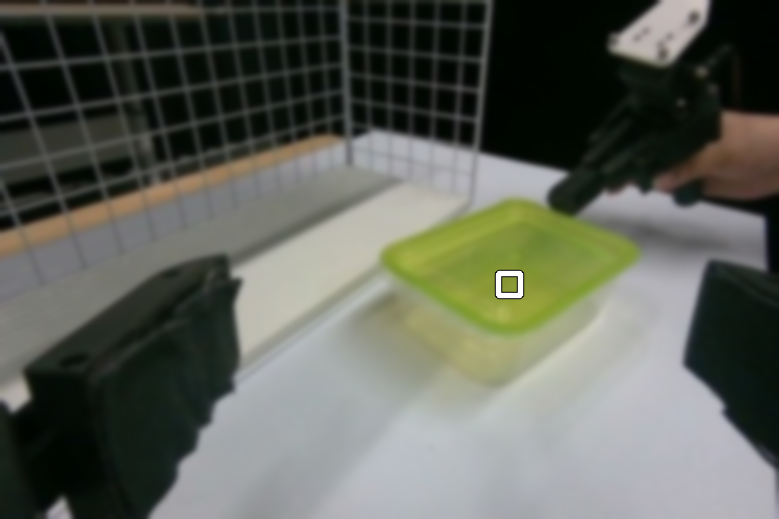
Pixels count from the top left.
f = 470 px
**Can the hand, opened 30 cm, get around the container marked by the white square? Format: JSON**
{"answer": true}

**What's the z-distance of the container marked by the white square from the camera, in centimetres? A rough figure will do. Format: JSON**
{"answer_cm": 35}

